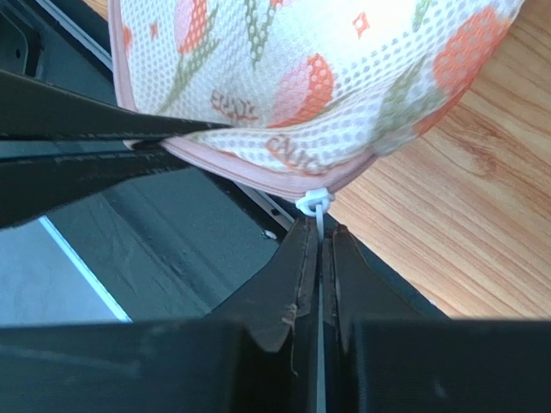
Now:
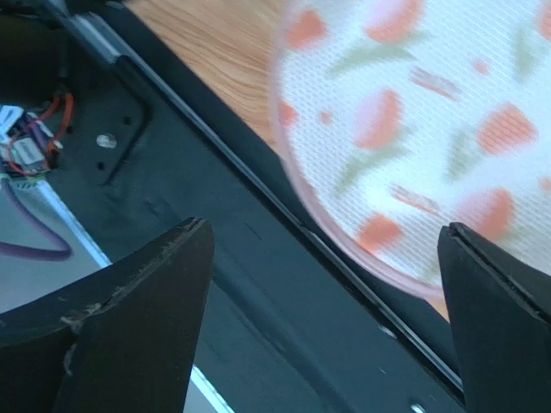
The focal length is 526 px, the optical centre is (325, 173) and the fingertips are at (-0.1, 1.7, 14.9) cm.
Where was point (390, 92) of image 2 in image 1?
out of view
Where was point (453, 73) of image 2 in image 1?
out of view
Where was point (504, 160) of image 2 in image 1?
[293, 7]
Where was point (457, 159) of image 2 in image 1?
[254, 31]
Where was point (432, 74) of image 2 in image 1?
out of view
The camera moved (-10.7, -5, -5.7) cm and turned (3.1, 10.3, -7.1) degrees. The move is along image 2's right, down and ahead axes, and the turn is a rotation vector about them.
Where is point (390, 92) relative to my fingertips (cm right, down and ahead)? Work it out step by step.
Match in image 1: out of view, so can't triangulate
Depth ≈ 23.4 cm
Right of the camera = (x - centre x) · depth / focal length = (390 - 325) · 23.4 / 526 = 2.9 cm
Down from the camera = (y - centre y) · depth / focal length = (92 - 173) · 23.4 / 526 = -3.6 cm
From the fingertips = (right, down, depth) - fingertips = (2.9, -3.6, 23.4) - (-0.1, 1.7, 14.9) = (3.0, -5.3, 8.5) cm
Between the fingers? no
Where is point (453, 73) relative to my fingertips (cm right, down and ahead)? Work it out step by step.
Match in image 1: out of view, so can't triangulate
Depth ≈ 22.0 cm
Right of the camera = (x - centre x) · depth / focal length = (453 - 325) · 22.0 / 526 = 5.4 cm
Down from the camera = (y - centre y) · depth / focal length = (73 - 173) · 22.0 / 526 = -4.2 cm
From the fingertips = (right, down, depth) - fingertips = (5.4, -4.2, 22.0) - (-0.1, 1.7, 14.9) = (5.5, -5.9, 7.1) cm
Between the fingers? no
